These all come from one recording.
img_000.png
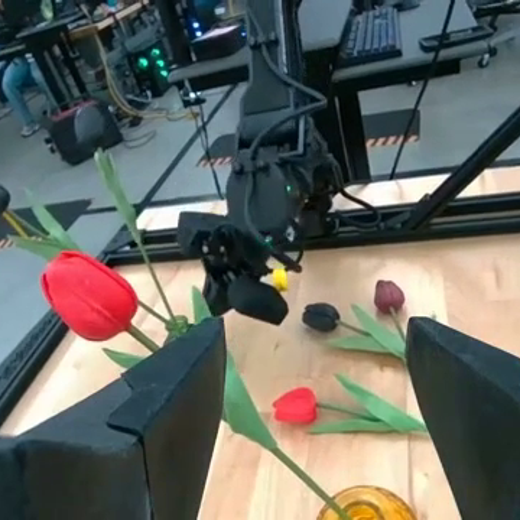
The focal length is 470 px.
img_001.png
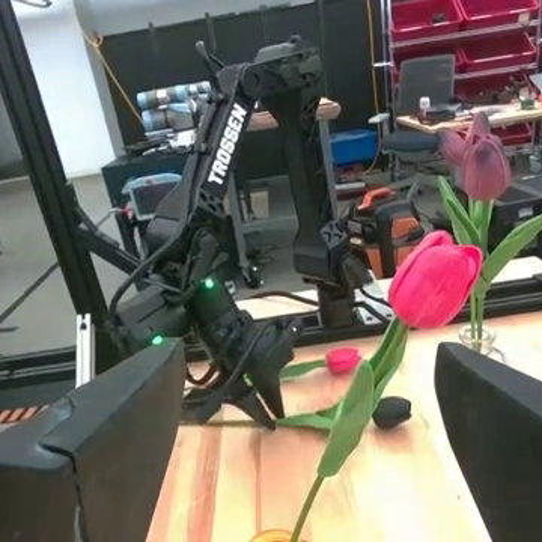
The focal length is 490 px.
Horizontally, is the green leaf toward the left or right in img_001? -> right
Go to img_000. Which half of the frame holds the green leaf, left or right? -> right
